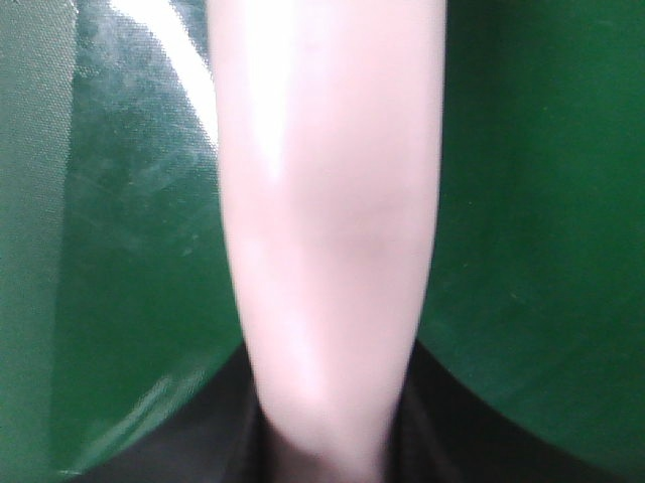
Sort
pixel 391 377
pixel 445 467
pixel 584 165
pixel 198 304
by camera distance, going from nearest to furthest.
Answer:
pixel 445 467
pixel 391 377
pixel 584 165
pixel 198 304

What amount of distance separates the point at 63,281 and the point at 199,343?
64 mm

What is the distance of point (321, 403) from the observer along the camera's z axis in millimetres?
82

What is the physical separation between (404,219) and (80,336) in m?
0.188

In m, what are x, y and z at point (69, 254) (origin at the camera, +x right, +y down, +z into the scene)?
(-0.109, 0.012, 0.212)

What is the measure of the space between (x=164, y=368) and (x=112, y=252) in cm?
5.6

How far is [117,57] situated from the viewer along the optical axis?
0.197 metres

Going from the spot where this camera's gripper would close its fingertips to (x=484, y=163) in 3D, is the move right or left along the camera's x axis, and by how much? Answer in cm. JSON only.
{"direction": "right", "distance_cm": 6.2}

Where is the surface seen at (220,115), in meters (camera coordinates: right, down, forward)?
(-0.017, -0.019, 0.083)

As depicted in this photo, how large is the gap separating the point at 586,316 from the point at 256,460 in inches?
6.92

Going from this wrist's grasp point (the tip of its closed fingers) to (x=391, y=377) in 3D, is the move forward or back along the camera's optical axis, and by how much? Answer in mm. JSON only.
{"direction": "back", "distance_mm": 34}

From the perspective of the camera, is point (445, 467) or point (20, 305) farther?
point (20, 305)

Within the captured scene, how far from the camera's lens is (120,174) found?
0.674 ft

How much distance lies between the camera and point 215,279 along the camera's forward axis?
209 millimetres

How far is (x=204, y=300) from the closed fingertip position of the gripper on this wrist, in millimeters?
104

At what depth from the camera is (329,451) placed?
0.081 meters

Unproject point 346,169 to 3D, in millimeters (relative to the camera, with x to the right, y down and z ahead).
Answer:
(4, -9, 79)

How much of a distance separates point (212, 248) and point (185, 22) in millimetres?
90

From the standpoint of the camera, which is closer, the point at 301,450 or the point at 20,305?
the point at 301,450

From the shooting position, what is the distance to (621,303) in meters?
0.197

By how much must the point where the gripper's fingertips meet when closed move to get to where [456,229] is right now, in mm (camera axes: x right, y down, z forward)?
(52, -29, 77)

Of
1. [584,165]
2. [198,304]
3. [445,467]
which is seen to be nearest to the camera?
[445,467]

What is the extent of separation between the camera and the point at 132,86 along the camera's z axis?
0.199 meters

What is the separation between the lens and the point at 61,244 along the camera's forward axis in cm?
21.2

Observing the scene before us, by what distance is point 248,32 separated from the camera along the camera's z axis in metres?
0.076

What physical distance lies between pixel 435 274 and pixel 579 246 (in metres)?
0.056

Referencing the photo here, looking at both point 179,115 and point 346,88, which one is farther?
point 179,115
